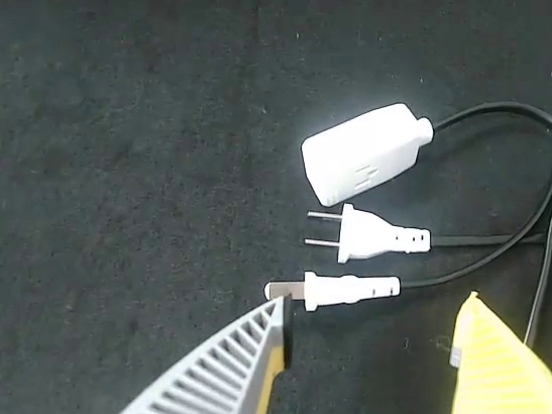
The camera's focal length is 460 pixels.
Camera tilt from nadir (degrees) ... 27 degrees
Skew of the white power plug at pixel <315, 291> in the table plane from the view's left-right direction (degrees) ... 2 degrees
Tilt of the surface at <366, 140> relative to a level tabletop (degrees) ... 6 degrees
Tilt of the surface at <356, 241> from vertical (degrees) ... 69 degrees
